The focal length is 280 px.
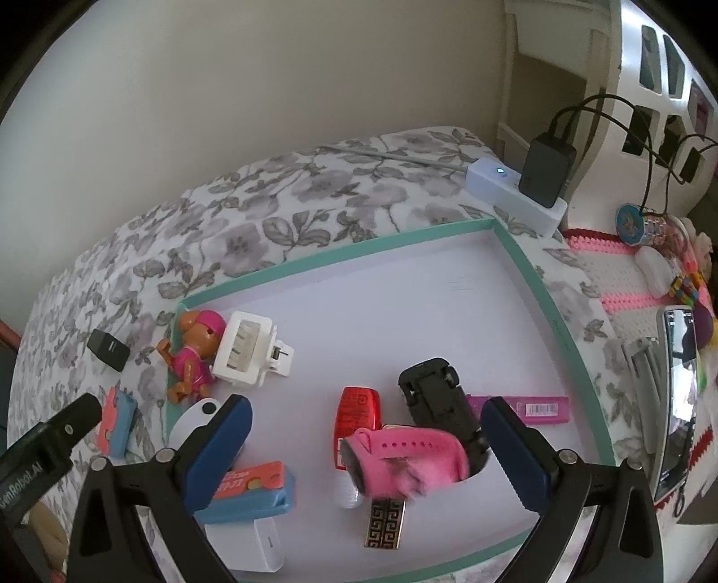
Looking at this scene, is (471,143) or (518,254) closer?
(518,254)

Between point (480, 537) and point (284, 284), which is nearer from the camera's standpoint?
point (480, 537)

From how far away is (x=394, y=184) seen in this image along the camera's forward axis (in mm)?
286

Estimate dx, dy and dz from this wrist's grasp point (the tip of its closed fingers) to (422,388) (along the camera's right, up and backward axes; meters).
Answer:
(0.032, -0.004, -0.021)

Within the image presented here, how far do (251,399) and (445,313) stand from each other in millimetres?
157

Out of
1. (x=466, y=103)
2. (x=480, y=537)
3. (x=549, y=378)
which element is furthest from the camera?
(x=466, y=103)

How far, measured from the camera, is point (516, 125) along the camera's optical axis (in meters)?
0.344

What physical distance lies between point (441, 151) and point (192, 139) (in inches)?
15.84

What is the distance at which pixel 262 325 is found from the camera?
0.185 m

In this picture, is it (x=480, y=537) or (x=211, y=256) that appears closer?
(x=480, y=537)

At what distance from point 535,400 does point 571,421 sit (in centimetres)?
4.3

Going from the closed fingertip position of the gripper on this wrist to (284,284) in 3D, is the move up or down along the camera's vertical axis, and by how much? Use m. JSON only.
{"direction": "up", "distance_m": 0.062}

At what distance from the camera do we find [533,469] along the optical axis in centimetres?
6.1

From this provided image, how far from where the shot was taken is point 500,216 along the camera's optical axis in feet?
0.815

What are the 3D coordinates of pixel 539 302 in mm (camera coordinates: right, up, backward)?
(131, 11, -177)

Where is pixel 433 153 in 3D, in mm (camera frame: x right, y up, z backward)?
(94, 221, -319)

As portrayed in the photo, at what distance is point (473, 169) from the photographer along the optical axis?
250 mm

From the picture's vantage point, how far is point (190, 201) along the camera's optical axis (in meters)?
0.345

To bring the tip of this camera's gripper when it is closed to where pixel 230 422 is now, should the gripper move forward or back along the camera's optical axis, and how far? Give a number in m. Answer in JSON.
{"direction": "back", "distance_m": 0.046}

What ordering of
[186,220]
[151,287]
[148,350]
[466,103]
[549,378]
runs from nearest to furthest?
1. [549,378]
2. [148,350]
3. [151,287]
4. [186,220]
5. [466,103]

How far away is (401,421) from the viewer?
0.166m

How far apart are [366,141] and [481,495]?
0.437m

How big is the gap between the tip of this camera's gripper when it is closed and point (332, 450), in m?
0.063

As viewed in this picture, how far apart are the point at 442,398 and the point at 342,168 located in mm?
298

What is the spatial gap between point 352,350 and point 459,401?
0.084 metres

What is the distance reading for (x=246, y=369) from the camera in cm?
17.2

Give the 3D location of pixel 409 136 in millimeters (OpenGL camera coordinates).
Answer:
(68, 272, -349)
